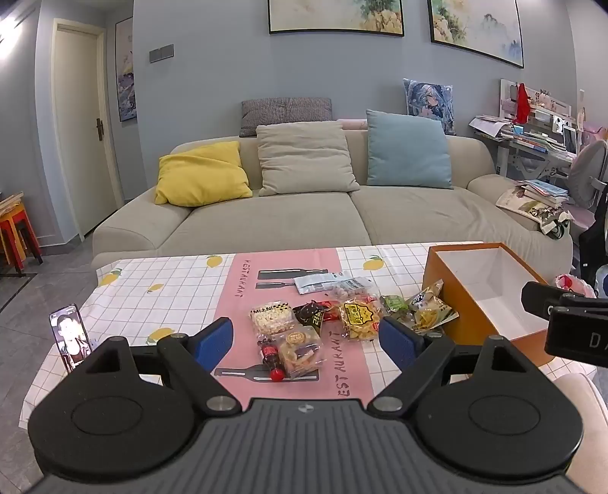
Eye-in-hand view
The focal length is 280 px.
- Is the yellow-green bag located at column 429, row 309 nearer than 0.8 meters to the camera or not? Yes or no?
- Yes
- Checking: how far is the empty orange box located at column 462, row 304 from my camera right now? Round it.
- It's roughly 44 centimeters from the lens.
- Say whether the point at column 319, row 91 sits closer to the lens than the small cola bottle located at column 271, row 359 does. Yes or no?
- No
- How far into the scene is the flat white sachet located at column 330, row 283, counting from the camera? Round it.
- It's roughly 66 centimeters from the lens.
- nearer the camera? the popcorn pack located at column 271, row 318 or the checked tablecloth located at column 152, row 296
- The popcorn pack is closest.
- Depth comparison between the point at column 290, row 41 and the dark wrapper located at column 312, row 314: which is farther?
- The point at column 290, row 41, it's more distant.
